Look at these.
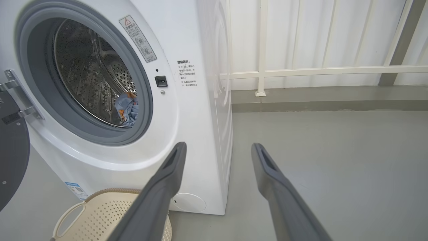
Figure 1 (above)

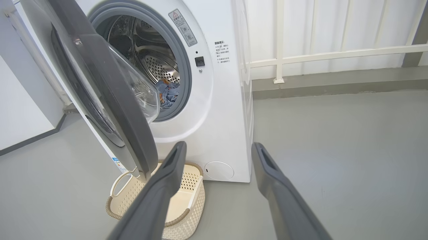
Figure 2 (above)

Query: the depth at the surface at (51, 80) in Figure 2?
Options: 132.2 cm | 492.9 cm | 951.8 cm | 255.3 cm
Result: 132.2 cm
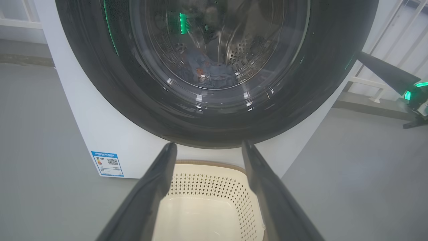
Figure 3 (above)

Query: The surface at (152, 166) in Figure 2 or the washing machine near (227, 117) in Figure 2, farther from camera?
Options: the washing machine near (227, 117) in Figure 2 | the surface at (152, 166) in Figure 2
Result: the washing machine near (227, 117) in Figure 2
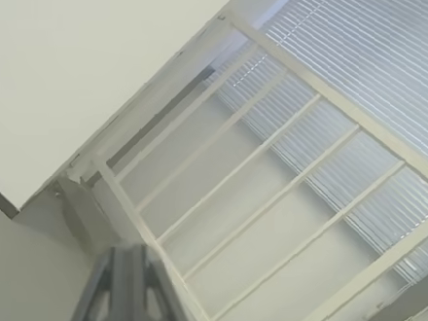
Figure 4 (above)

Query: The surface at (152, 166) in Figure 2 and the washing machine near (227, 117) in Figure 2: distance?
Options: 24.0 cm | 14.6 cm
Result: 24.0 cm
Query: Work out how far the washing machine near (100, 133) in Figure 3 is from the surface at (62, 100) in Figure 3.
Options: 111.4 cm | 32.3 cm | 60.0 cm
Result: 60.0 cm
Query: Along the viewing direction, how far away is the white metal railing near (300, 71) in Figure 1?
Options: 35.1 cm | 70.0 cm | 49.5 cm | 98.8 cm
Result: 98.8 cm
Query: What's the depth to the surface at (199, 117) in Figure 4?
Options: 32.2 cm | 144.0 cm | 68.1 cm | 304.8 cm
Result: 144.0 cm
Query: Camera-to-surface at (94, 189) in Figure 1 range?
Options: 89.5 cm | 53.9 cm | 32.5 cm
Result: 53.9 cm
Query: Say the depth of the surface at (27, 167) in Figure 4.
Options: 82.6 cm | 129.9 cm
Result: 129.9 cm
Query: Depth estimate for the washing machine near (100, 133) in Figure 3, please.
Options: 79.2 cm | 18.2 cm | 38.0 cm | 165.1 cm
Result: 38.0 cm
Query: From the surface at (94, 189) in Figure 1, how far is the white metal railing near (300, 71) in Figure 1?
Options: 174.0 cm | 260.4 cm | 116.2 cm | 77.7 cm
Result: 116.2 cm
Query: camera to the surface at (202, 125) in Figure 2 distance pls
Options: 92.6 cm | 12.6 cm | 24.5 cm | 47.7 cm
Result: 47.7 cm
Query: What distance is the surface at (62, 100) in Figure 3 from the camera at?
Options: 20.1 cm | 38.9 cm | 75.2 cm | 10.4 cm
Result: 75.2 cm
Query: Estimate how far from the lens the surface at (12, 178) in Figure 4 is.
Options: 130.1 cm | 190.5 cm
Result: 130.1 cm
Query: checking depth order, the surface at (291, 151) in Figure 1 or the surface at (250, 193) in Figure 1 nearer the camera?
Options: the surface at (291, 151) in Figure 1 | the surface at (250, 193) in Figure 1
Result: the surface at (250, 193) in Figure 1
